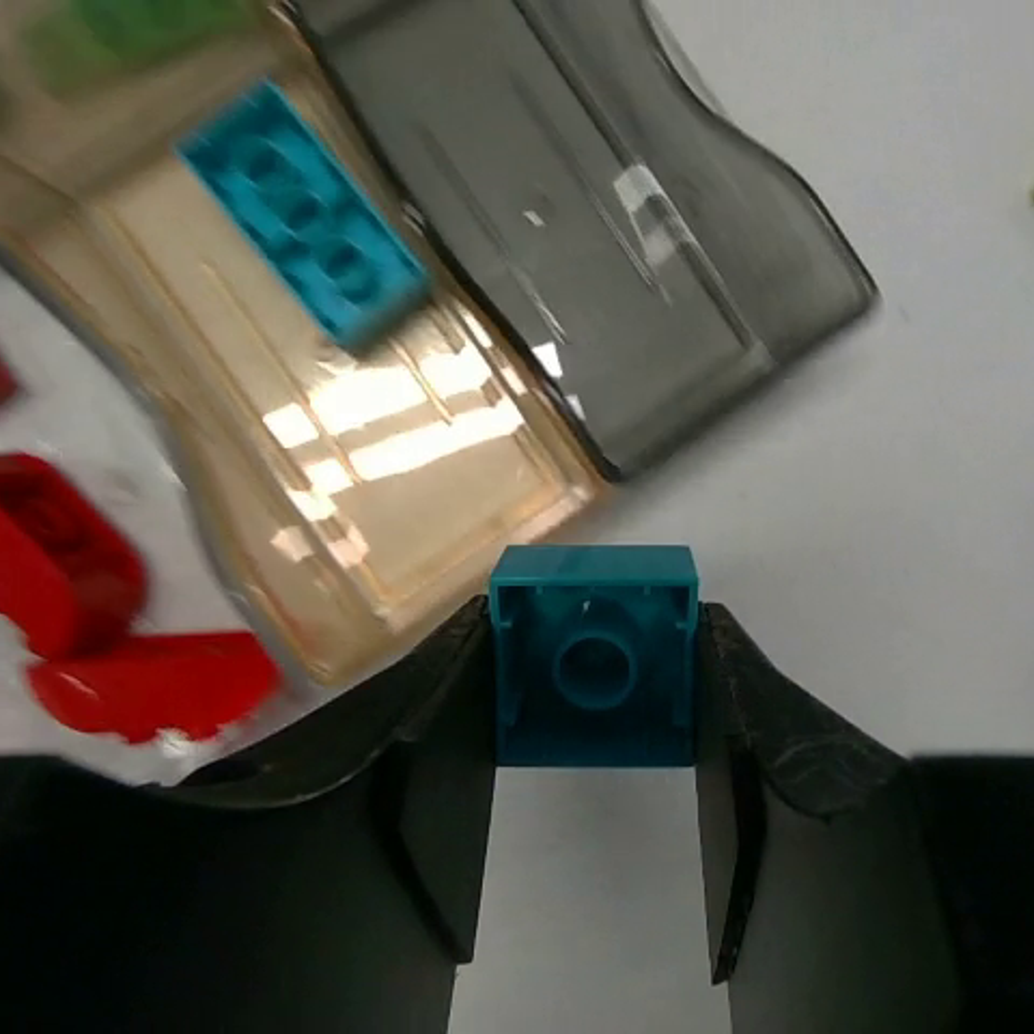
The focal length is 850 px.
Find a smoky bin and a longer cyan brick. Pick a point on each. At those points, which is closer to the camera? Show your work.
Smoky bin: at (604, 259), depth ≈ 25.3 cm
Longer cyan brick: at (302, 190), depth ≈ 22.3 cm
Depths: 22.3 < 25.3
Answer: longer cyan brick
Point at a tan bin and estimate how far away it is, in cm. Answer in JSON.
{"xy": [388, 429], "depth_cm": 24.9}
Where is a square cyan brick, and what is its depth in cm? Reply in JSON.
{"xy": [593, 653], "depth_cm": 13.3}
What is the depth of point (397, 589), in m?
0.25
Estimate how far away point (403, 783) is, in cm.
7.8
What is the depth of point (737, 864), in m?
0.08
